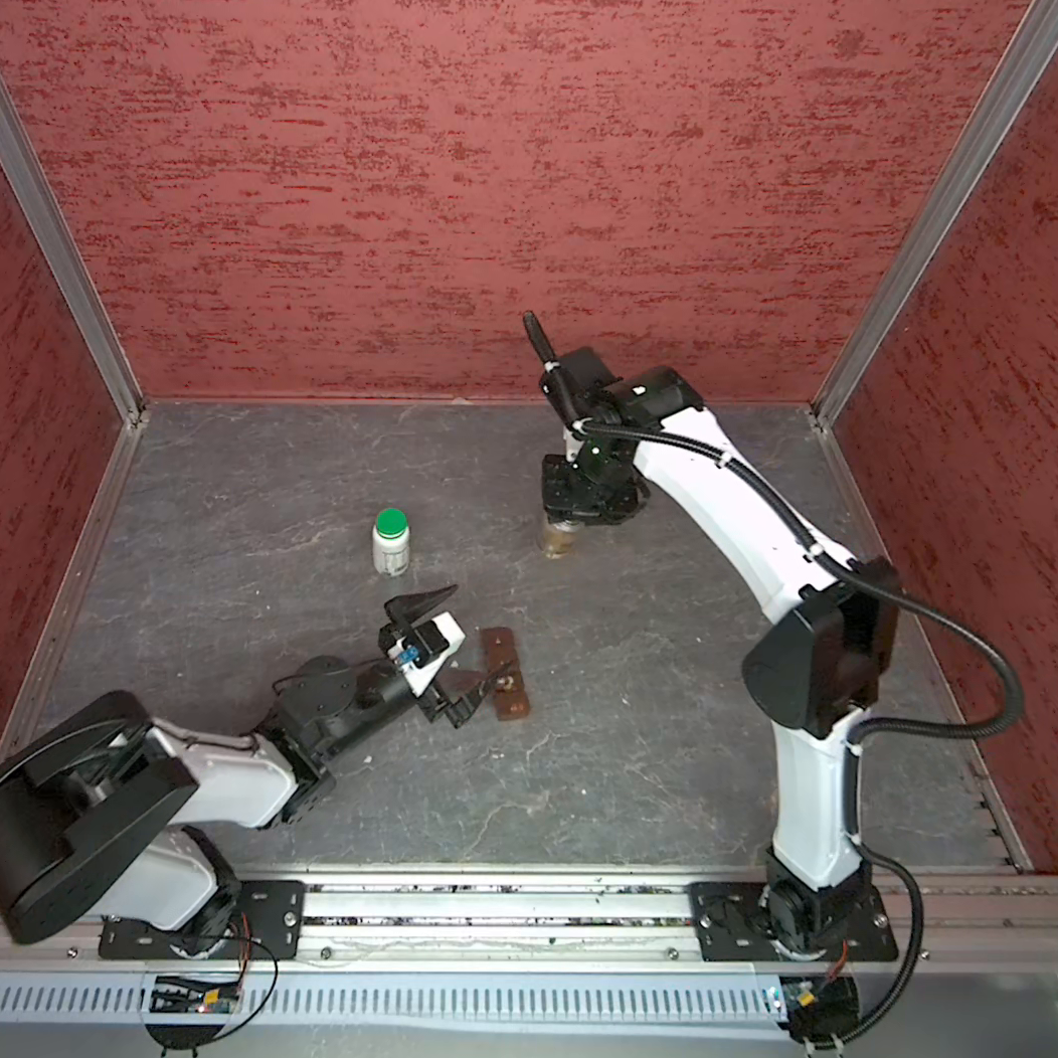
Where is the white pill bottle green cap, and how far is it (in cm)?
(391, 531), 95.7 cm
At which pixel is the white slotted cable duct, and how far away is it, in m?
(52, 1000), 0.723 m
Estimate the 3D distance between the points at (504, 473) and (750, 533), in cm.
62.2
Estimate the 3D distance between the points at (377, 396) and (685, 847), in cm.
82.1
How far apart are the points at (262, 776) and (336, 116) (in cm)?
74.2
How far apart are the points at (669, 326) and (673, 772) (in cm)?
65.2
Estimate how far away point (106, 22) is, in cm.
81.7
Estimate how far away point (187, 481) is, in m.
1.137
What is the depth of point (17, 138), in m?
0.906
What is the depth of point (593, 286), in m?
1.079
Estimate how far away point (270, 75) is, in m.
0.849
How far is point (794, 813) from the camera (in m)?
0.633
